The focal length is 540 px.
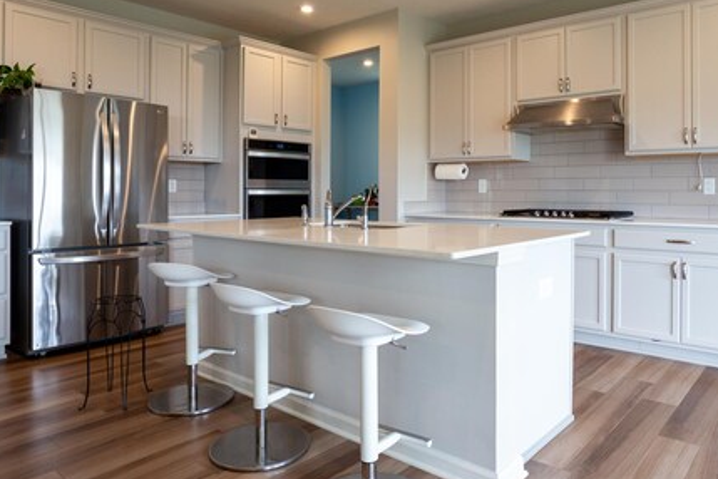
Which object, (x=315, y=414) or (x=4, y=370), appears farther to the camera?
(x=4, y=370)

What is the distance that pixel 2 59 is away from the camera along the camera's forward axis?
12.7 ft

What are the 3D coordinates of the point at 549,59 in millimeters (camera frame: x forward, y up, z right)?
(4091, 1430, 1518)

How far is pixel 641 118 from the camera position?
364 centimetres

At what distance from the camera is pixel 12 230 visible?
3.93m

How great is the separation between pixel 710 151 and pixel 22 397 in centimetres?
435

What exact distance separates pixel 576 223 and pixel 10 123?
3934 millimetres

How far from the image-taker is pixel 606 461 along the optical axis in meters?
2.20

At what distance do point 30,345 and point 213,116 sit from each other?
7.48 ft

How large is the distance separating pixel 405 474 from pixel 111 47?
12.7 feet

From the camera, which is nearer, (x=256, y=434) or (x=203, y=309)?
(x=256, y=434)

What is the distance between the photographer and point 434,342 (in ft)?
7.17

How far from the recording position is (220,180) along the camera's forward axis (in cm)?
513

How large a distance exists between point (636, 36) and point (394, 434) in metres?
3.26

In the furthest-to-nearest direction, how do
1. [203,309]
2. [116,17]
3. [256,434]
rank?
1. [116,17]
2. [203,309]
3. [256,434]

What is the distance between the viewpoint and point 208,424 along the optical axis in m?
2.75

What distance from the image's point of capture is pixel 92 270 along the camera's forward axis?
4.03m

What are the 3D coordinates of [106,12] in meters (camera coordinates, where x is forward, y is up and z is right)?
(4.61, 1.87, -2.05)

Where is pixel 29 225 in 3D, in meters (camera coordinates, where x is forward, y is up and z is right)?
(3.81, 0.11, -2.11)

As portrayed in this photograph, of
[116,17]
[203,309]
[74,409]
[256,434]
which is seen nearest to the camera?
[256,434]

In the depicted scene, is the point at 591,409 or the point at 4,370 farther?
the point at 4,370

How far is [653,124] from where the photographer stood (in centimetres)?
360

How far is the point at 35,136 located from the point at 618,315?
158 inches
